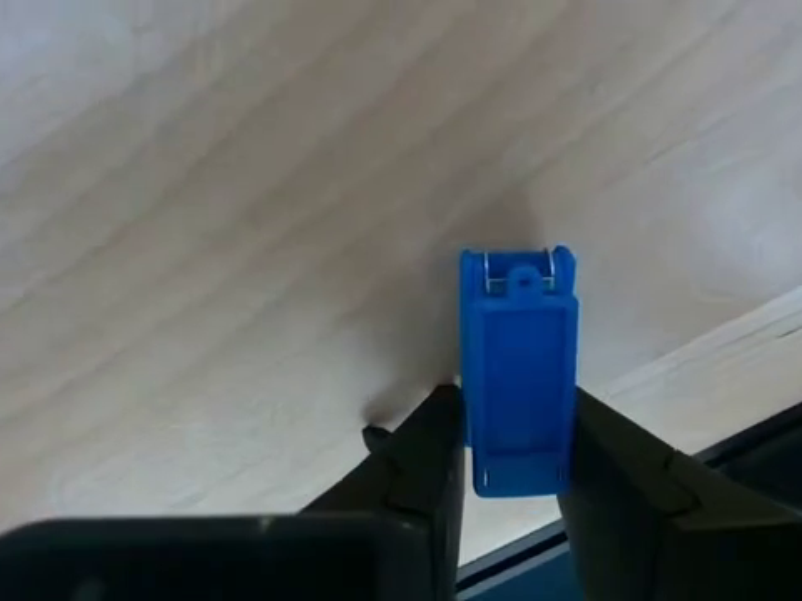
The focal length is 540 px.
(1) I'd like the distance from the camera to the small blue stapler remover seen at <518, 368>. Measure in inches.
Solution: approx. 3.2 inches
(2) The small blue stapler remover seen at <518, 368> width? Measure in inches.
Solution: approx. 0.7 inches
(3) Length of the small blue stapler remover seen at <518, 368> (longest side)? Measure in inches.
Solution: approx. 1.6 inches
